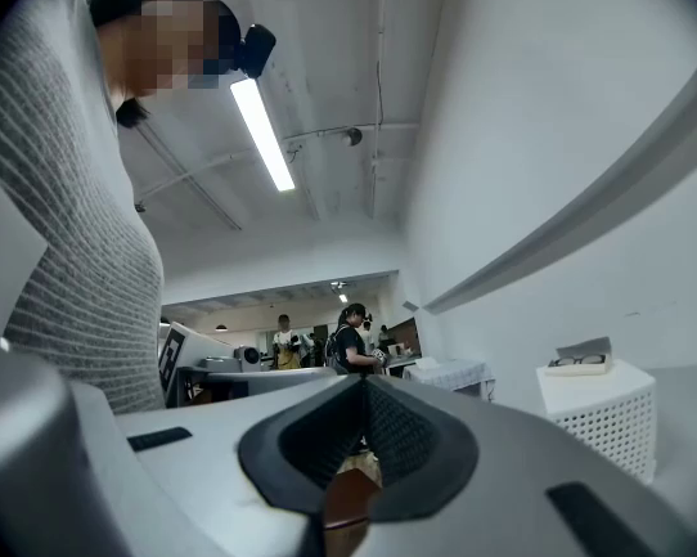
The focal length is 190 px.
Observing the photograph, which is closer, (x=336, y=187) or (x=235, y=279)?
(x=336, y=187)

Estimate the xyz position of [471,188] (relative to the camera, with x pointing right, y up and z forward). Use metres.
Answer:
(0.867, 0.650, 1.163)

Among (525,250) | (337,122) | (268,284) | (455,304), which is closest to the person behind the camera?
(525,250)

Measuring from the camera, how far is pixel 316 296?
531.9 cm

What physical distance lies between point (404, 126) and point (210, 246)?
395.7cm

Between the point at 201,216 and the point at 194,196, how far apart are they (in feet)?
2.075

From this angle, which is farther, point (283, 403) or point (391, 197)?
point (391, 197)

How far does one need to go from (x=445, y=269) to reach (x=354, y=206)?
206.0cm

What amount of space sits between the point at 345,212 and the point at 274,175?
176.5 centimetres

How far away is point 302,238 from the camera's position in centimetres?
347.5

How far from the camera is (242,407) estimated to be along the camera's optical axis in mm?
65

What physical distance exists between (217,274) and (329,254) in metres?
2.254

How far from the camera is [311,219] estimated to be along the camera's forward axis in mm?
3527

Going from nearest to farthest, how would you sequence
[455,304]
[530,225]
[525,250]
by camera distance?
[530,225] → [525,250] → [455,304]

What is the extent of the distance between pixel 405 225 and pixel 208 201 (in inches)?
124.47

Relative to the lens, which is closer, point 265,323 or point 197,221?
point 197,221

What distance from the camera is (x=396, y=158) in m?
2.161

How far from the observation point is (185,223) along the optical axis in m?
3.046

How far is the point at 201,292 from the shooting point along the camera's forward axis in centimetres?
338.1

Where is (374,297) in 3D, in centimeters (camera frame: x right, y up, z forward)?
(72.4, -53.2, 526.5)

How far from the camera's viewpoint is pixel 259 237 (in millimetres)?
3498

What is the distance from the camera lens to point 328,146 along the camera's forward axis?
2.006 m

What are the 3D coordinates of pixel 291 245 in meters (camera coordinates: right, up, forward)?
(-1.048, 0.613, 3.463)
